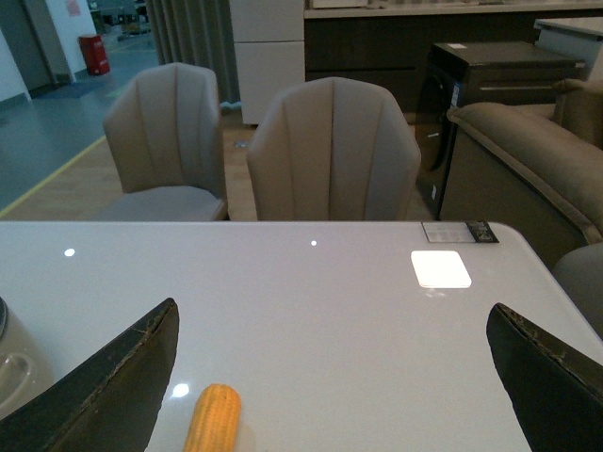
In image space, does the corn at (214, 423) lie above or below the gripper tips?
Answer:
below
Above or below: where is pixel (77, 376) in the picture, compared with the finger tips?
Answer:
below
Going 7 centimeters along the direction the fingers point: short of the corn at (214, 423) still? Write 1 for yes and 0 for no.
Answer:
1
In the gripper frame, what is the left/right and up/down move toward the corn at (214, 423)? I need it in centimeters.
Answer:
left by 9.8 centimeters; down by 29.2 centimeters
